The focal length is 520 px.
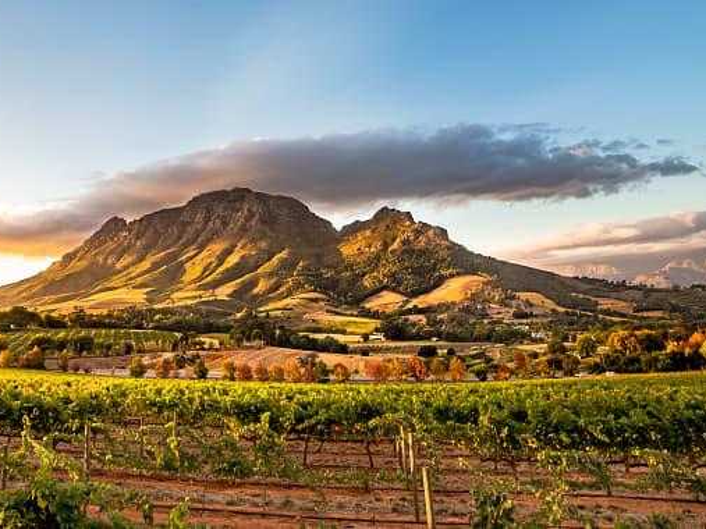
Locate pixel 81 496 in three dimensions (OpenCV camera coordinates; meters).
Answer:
(-4.29, 3.67, 7.60)

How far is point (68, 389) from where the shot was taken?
28.7m

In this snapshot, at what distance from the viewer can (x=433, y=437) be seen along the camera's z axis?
28.2 m

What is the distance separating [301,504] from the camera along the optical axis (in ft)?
59.7

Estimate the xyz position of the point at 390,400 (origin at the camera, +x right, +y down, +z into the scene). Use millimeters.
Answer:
(1783, 7504, 29768)

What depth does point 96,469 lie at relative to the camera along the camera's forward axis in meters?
21.0

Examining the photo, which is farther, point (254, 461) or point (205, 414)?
point (205, 414)

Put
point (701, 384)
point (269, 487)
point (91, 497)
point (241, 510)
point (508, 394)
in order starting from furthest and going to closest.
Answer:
point (701, 384), point (508, 394), point (269, 487), point (241, 510), point (91, 497)

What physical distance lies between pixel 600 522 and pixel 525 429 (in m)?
6.35

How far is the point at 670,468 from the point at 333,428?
14215 millimetres

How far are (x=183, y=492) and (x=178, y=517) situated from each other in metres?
12.0

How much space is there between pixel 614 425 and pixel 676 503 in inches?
146

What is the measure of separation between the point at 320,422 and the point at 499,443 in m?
7.83

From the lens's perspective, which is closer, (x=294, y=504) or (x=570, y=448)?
(x=294, y=504)

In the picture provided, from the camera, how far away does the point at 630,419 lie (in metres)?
24.4

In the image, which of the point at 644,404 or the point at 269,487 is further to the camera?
the point at 644,404

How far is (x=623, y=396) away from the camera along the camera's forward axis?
31.5m

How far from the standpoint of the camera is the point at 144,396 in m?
28.2

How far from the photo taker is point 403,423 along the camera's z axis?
22318 mm

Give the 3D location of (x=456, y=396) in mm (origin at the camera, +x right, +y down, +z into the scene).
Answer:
(5989, 8170, 34199)

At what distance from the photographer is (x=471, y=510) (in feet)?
61.1

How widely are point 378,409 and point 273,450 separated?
6533 millimetres

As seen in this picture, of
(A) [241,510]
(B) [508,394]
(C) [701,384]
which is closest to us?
(A) [241,510]
